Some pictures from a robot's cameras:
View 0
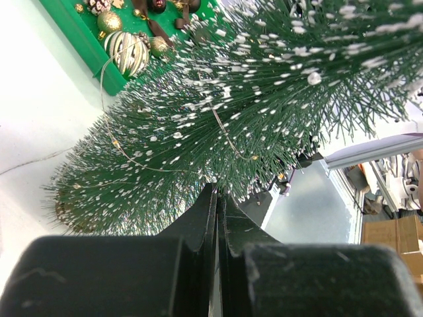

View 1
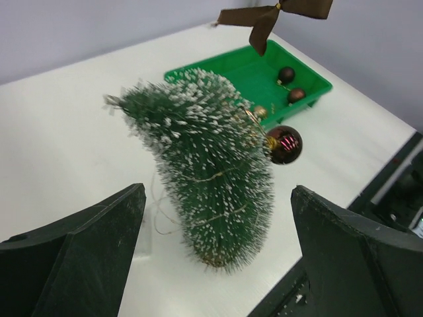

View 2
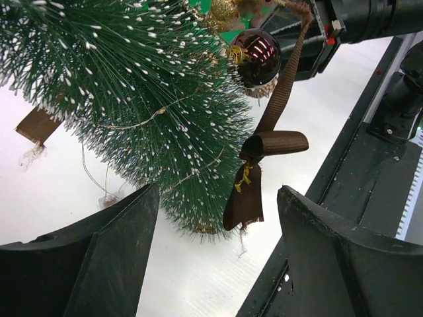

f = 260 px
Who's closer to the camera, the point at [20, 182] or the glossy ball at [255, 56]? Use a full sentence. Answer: For the point at [20, 182] versus the glossy ball at [255, 56], closer to the camera is the glossy ball at [255, 56].
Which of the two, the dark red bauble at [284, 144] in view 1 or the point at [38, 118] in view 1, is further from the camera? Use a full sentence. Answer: Given the dark red bauble at [284, 144] in view 1 and the point at [38, 118] in view 1, the farther one from the lens is the point at [38, 118] in view 1.
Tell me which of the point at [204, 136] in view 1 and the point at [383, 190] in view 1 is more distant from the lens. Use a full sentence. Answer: In terms of distance to the camera, between the point at [204, 136] in view 1 and the point at [383, 190] in view 1 the larger belongs to the point at [383, 190] in view 1.
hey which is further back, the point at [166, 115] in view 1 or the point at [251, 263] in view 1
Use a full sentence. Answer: Given the point at [166, 115] in view 1 and the point at [251, 263] in view 1, the farther one from the lens is the point at [251, 263] in view 1.
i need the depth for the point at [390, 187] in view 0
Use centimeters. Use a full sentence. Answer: The z-distance from the camera to the point at [390, 187] in view 0 is 115.8 cm.
